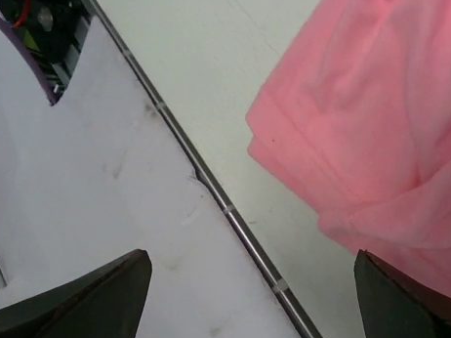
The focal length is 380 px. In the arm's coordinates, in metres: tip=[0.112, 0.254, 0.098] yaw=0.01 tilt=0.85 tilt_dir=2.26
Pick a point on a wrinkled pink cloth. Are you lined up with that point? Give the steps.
Wrinkled pink cloth: at (417, 111)
Spot straight below the gripper: (332, 218)
Gap right in the picture ≈ 0.034 m
Gap up in the picture ≈ 0.056 m
Picture right, in the arm's axes = (cos(yaw), sin(yaw)) = (cos(0.01), sin(0.01)) = (1.000, 0.010)
Picture up, in the arm's axes = (-sin(yaw), cos(yaw)) = (-0.010, 1.000)
Move = gap right * picture right + gap up * picture up = 0.034 * (1.000, 0.010) + 0.056 * (-0.010, 1.000) = (0.033, 0.056) m
Target = tip + move = (0.112, 0.254) + (0.033, 0.056) = (0.145, 0.310) m
Length of the move = sqrt(0.033^2 + 0.056^2) = 0.065 m
Lined up (within 0.02 m)? 0.065 >= 0.02, so no
